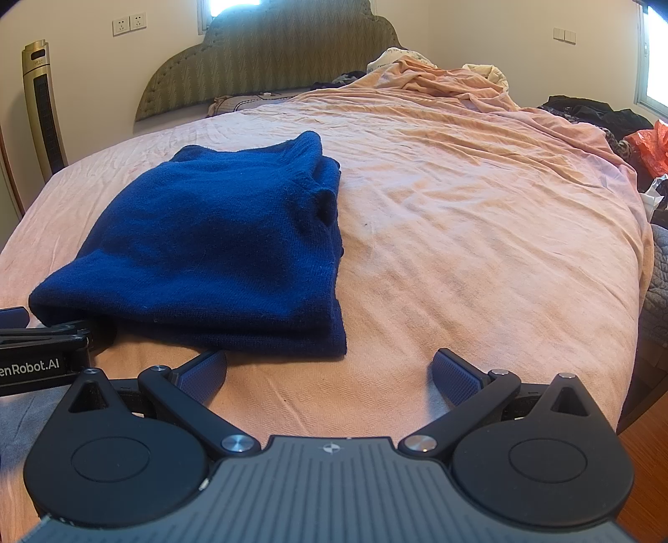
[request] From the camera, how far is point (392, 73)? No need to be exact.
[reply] Close to 0.89m.
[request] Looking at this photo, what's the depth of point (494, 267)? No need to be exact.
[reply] Somewhere near 0.20m.
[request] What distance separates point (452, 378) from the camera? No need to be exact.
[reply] 0.11m, roughly.
